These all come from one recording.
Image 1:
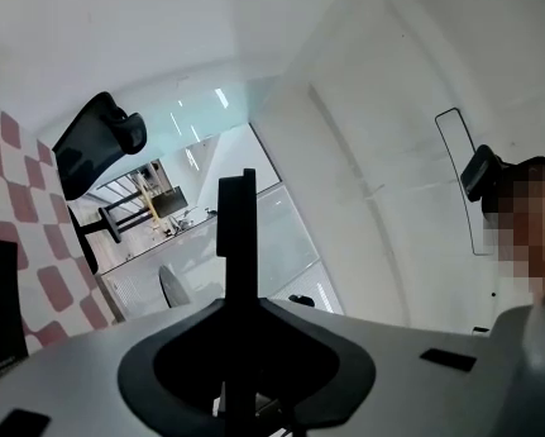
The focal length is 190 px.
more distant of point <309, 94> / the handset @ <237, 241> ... point <309, 94>
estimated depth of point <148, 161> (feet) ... 5.8
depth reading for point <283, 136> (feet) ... 7.5
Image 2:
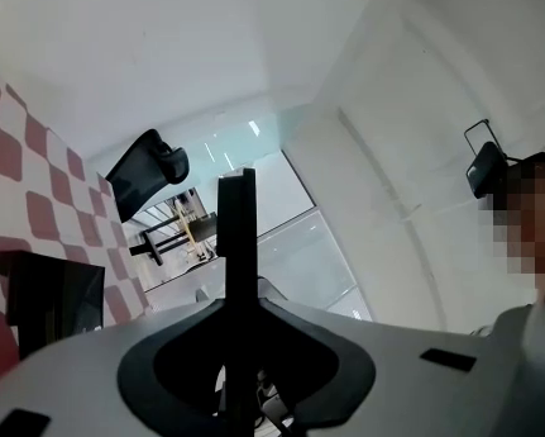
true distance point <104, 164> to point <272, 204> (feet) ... 7.3
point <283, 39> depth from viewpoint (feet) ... 3.0
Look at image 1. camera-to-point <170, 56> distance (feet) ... 2.6
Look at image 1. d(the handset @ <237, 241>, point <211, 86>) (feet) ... 5.4
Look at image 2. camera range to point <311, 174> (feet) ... 7.8
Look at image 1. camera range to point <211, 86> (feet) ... 4.2
